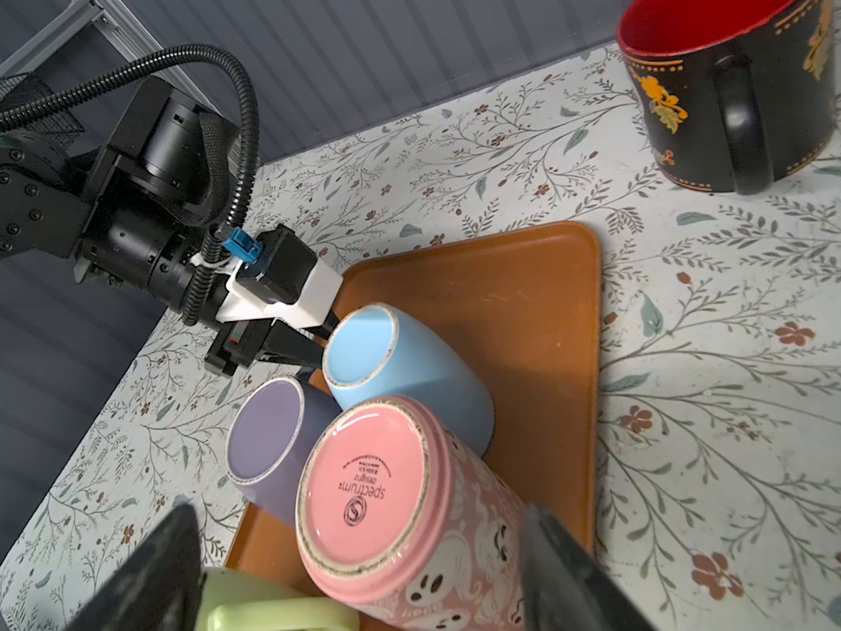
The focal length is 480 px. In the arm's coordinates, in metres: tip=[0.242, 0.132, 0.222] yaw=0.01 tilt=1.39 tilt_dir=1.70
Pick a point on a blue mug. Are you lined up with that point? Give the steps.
Blue mug: at (386, 354)
Spot straight below the gripper: below the image
Error right in the image: about -0.051 m
Error up in the image: about 0.143 m
Image right, in the arm's axes = (cos(yaw), sin(yaw)) = (cos(0.01), sin(0.01)) = (1.000, 0.010)
Image up, in the arm's axes = (-sin(yaw), cos(yaw)) = (-0.010, 1.000)
Move = error right * image right + error up * image up = -0.051 * (1.000, 0.010) + 0.143 * (-0.010, 1.000) = (-0.052, 0.142) m
New position = tip + move = (0.242, 0.132) + (-0.052, 0.142) = (0.190, 0.274) m
Distance to move = sqrt((-0.052)^2 + 0.142^2) = 0.151 m
Lined up (within 0.02 m)? 0.151 >= 0.02, so no
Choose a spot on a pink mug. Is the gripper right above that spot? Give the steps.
Pink mug: at (405, 513)
Spot straight below the gripper: below the image
Error right in the image: about -0.039 m
Error up in the image: about 0.048 m
Image right, in the arm's axes = (cos(yaw), sin(yaw)) = (cos(0.01), sin(0.01)) = (1.000, 0.010)
Image up, in the arm's axes = (-sin(yaw), cos(yaw)) = (-0.010, 1.000)
Move = error right * image right + error up * image up = -0.039 * (1.000, 0.010) + 0.048 * (-0.010, 1.000) = (-0.039, 0.048) m
New position = tip + move = (0.242, 0.132) + (-0.039, 0.048) = (0.203, 0.180) m
Distance to move = sqrt((-0.039)^2 + 0.048^2) = 0.062 m
Lined up (within 0.02 m)? 0.062 >= 0.02, so no
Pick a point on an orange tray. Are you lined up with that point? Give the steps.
Orange tray: at (504, 293)
Spot straight below the gripper: below the image
Error right in the image: about 0.010 m
Error up in the image: about 0.238 m
Image right, in the arm's axes = (cos(yaw), sin(yaw)) = (cos(0.01), sin(0.01)) = (1.000, 0.010)
Image up, in the arm's axes = (-sin(yaw), cos(yaw)) = (-0.010, 1.000)
Move = error right * image right + error up * image up = 0.010 * (1.000, 0.010) + 0.238 * (-0.010, 1.000) = (0.008, 0.238) m
New position = tip + move = (0.242, 0.132) + (0.008, 0.238) = (0.250, 0.370) m
Distance to move = sqrt(0.008^2 + 0.238^2) = 0.238 m
Lined up (within 0.02 m)? 0.238 >= 0.02, so no
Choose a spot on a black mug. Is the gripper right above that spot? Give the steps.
Black mug: at (711, 89)
Spot straight below the gripper: below the image
Error right in the image: about 0.173 m
Error up in the image: about 0.229 m
Image right, in the arm's axes = (cos(yaw), sin(yaw)) = (cos(0.01), sin(0.01)) = (1.000, 0.010)
Image up, in the arm's axes = (-sin(yaw), cos(yaw)) = (-0.010, 1.000)
Move = error right * image right + error up * image up = 0.173 * (1.000, 0.010) + 0.229 * (-0.010, 1.000) = (0.171, 0.231) m
New position = tip + move = (0.242, 0.132) + (0.171, 0.231) = (0.413, 0.363) m
Distance to move = sqrt(0.171^2 + 0.231^2) = 0.287 m
Lined up (within 0.02 m)? 0.287 >= 0.02, so no
